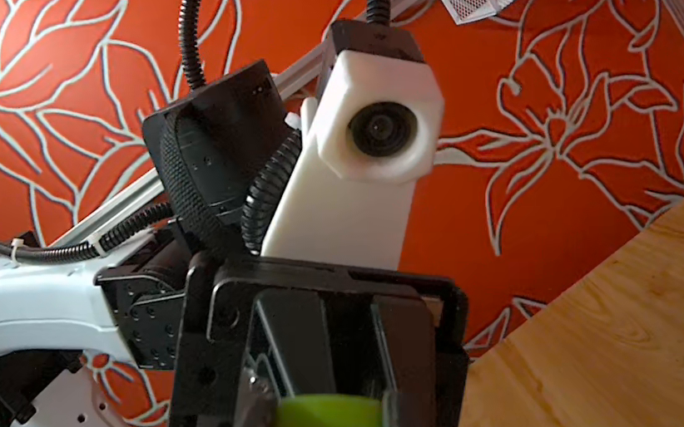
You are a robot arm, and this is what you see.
Input: Find the distance between the spot at [319, 250] and the camera. Answer in inches.
Output: About 8.2 inches
Input: Work out how far the spot at [354, 266] is from the camera's viewpoint. Answer in inches.
Output: About 8.3 inches
Input: Please tell me the depth of the spot at [342, 199] as seen from the camera. Answer in inches.
Output: About 7.7 inches
Input: What's the z-distance of the spot at [642, 281] from the camera (inches)?
Output: About 27.4 inches
Input: Does the spot at [513, 150] appear closer to the camera than the spot at [113, 273] in this picture? Yes or no?
Output: No
